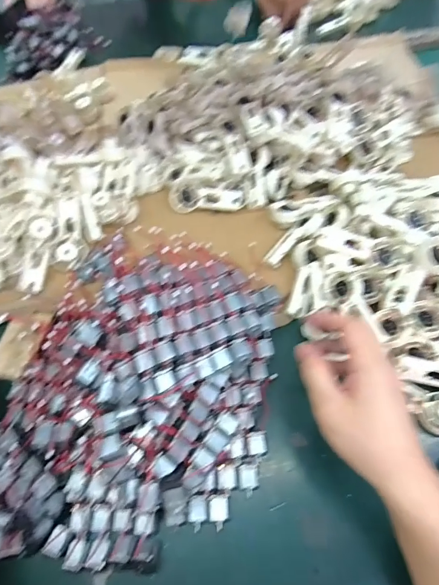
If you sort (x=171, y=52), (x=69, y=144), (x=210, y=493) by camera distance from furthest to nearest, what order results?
1. (x=171, y=52)
2. (x=69, y=144)
3. (x=210, y=493)

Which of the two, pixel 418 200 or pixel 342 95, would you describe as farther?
pixel 342 95

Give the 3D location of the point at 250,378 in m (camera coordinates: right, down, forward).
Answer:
(0.032, 0.091, 0.400)

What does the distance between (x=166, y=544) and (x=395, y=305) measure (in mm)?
321

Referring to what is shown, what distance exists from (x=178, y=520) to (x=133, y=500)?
0.170 feet

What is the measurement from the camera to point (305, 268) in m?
0.43

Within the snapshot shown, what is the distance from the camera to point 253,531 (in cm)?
34.4

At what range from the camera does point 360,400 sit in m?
0.27

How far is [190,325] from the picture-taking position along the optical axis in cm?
37.9

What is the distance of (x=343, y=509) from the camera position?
0.35 meters

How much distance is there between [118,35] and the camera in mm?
968

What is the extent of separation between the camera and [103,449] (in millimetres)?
323

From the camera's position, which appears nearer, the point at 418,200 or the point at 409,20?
the point at 418,200

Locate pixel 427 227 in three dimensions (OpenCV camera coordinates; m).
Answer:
(0.241, -0.075, 0.436)

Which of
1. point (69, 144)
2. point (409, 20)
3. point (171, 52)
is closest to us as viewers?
point (69, 144)

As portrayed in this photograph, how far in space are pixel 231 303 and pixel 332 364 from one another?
0.460 ft

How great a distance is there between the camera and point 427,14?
3.011 ft

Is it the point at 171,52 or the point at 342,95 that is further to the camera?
the point at 171,52

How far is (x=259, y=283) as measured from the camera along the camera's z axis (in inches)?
17.93

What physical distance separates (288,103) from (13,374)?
49.1 centimetres

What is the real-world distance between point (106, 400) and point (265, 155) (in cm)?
37.0

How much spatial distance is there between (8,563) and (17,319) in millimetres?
244

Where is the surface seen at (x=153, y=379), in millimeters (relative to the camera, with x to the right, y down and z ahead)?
(-62, 81, 351)
